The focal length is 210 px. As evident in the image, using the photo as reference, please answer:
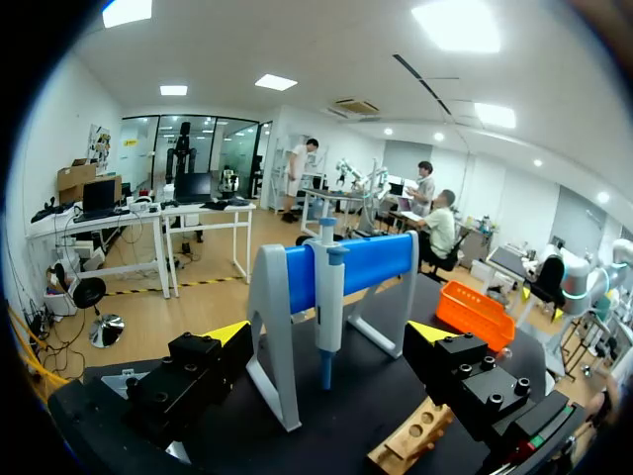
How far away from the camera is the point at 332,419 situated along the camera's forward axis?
0.856 feet

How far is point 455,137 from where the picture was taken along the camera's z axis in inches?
133.79

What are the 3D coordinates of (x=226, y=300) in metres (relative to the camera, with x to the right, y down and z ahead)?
(-0.843, 0.442, 1.591)

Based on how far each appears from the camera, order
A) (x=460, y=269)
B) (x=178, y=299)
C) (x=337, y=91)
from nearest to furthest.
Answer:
(x=178, y=299), (x=337, y=91), (x=460, y=269)

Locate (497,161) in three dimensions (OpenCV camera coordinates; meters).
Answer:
(4.026, -2.032, 3.416)

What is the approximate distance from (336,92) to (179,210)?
10.714 ft

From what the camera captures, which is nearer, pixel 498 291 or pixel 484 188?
pixel 498 291

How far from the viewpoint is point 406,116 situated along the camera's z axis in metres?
3.430

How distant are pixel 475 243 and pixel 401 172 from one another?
336.8 centimetres

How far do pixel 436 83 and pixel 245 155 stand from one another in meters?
4.909

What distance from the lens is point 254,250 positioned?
2597mm

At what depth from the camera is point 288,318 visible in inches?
7.76

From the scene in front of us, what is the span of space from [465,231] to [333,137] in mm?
3833

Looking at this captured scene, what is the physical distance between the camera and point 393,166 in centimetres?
583.4

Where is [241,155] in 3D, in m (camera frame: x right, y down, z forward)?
(-2.324, -2.508, 5.002)

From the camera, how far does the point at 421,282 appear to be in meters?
0.793

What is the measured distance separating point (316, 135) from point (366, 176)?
257.6cm

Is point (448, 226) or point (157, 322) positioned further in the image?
point (448, 226)

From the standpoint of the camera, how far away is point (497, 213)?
12.123 ft

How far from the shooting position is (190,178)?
5.063 feet

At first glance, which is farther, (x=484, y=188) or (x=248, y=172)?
(x=248, y=172)

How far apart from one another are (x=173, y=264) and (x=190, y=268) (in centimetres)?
60.8

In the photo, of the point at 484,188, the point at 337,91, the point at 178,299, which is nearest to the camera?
the point at 178,299
